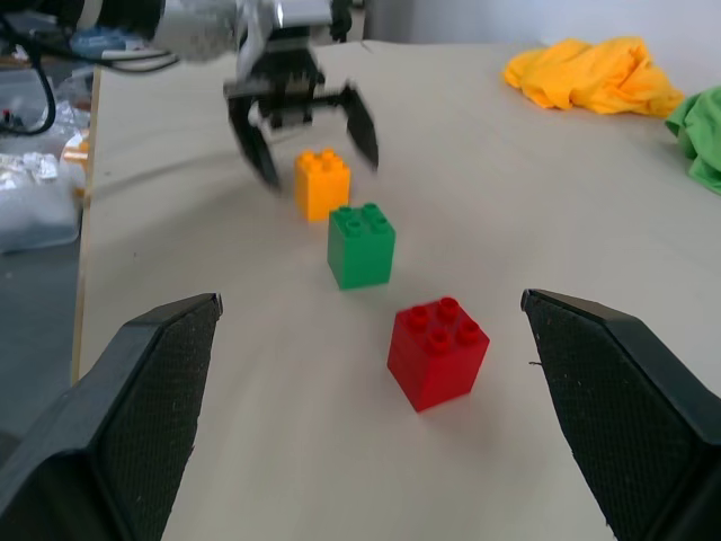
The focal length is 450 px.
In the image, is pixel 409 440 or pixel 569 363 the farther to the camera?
pixel 409 440

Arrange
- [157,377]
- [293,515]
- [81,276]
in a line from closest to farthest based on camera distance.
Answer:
[157,377], [293,515], [81,276]

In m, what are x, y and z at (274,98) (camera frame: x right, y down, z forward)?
(-0.060, -0.123, 0.323)

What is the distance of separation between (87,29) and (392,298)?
0.264m

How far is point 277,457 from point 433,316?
3.53 inches

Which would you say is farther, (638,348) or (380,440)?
(380,440)

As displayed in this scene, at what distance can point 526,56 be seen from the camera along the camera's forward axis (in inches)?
24.88

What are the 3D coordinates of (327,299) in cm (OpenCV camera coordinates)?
(-1.7, 1.8, 26.3)

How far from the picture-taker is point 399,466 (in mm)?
185

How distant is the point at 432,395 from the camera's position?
0.201 metres

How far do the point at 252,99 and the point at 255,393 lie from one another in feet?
0.694

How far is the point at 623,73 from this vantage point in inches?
23.24

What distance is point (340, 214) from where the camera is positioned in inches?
10.34

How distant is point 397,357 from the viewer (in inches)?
8.37

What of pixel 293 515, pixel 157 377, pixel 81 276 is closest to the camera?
pixel 157 377

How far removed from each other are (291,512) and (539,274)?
21.1 centimetres

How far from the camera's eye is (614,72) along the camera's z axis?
1.904 ft

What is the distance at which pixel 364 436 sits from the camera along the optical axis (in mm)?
195

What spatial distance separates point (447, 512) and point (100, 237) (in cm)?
26.3

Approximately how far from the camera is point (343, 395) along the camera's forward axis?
211 mm

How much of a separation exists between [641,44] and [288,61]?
0.536 metres

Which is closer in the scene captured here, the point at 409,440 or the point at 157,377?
the point at 157,377

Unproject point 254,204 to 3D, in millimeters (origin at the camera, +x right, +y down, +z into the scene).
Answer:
(-77, -48, 337)
